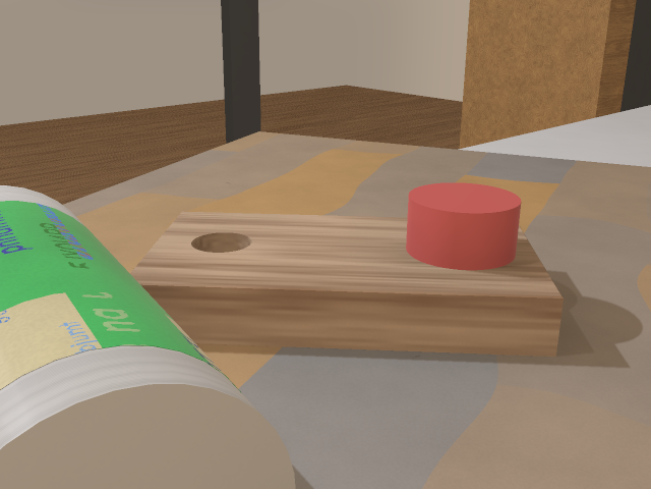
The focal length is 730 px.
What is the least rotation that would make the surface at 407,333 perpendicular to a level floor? approximately 0 deg
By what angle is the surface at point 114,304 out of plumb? approximately 72 deg
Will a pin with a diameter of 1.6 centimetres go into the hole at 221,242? yep
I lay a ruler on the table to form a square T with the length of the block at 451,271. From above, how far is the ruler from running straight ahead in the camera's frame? approximately 4 deg
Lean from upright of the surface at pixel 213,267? approximately 90 deg
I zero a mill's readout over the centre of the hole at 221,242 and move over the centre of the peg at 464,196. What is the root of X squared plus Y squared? approximately 9.7 centimetres
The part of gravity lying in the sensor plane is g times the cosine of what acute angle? approximately 20 deg
